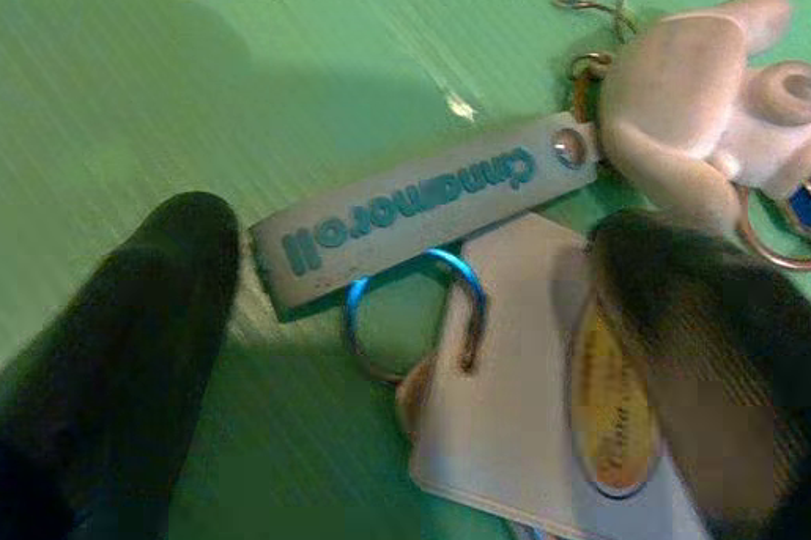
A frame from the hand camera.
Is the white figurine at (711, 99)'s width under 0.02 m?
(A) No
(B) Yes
(A)
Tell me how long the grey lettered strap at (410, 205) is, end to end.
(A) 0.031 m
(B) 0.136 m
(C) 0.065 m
(C)
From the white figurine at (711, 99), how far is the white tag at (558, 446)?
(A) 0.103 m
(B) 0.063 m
(B)
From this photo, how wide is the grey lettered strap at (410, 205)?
0.015 m.
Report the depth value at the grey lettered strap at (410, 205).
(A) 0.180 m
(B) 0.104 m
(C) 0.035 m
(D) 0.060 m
(B)
